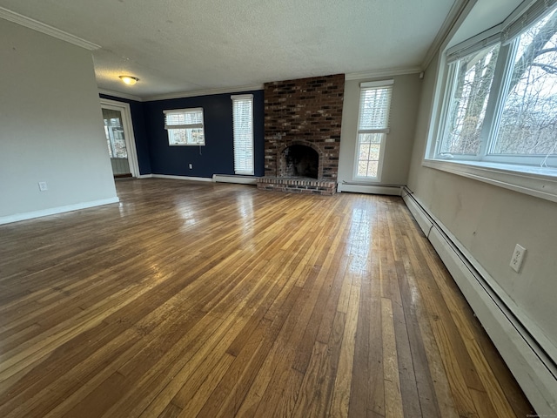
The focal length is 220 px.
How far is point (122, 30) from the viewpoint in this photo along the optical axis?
9.68 feet

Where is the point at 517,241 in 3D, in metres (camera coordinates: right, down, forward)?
(1.25, 0.17, 1.13)

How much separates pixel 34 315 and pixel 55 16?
3575 millimetres

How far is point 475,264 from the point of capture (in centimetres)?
147

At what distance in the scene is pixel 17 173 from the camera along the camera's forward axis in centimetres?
288

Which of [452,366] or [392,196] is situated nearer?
[452,366]

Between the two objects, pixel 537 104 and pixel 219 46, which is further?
pixel 219 46

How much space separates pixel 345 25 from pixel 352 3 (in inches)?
17.8

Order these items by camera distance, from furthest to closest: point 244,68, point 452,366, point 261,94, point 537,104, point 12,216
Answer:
point 261,94 → point 244,68 → point 12,216 → point 537,104 → point 452,366

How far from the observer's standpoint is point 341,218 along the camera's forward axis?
10.3ft

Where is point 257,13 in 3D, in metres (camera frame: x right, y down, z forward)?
(-0.25, -2.30, 2.54)

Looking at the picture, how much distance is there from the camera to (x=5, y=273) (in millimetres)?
1687

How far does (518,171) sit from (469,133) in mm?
1429

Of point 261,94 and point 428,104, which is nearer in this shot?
point 428,104

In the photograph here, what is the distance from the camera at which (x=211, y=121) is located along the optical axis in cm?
613

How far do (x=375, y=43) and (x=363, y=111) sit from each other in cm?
151

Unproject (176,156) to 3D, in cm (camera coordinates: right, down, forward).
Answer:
(-330, -170, 697)

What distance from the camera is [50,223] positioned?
9.41ft

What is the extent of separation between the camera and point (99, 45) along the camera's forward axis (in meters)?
3.40

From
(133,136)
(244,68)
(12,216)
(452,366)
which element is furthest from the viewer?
(133,136)

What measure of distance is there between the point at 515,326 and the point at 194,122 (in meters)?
7.19

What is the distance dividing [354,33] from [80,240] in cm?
423

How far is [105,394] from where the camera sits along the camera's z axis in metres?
0.85
